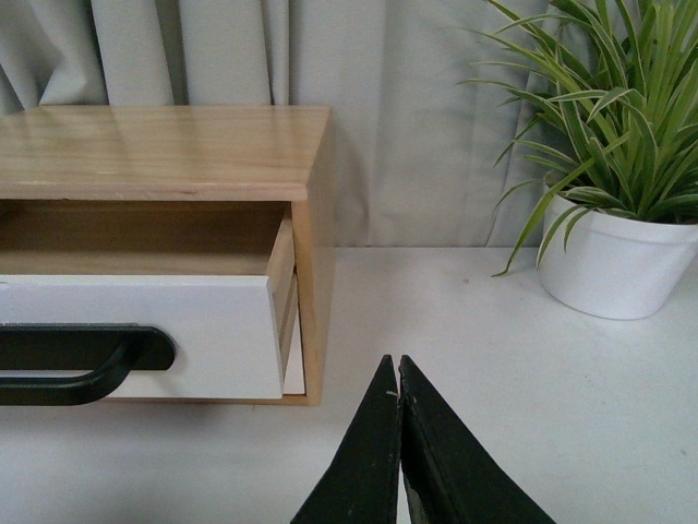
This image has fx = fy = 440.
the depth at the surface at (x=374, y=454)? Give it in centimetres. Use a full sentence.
The surface at (x=374, y=454) has a depth from the camera of 6.9 centimetres.
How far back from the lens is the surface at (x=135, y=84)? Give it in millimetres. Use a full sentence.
The depth of the surface at (x=135, y=84) is 506 millimetres.
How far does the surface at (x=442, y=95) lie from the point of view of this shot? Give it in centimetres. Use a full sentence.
Seen from the camera, the surface at (x=442, y=95) lies at a depth of 53.4 centimetres.
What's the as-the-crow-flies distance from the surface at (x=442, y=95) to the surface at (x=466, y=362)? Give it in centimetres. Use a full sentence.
A straight line from the surface at (x=442, y=95) to the surface at (x=466, y=362) would be 32.3 centimetres long.
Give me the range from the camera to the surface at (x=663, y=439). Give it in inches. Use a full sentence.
The surface at (x=663, y=439) appears at a camera distance of 14.3 inches.
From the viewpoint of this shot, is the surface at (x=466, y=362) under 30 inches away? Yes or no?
Yes
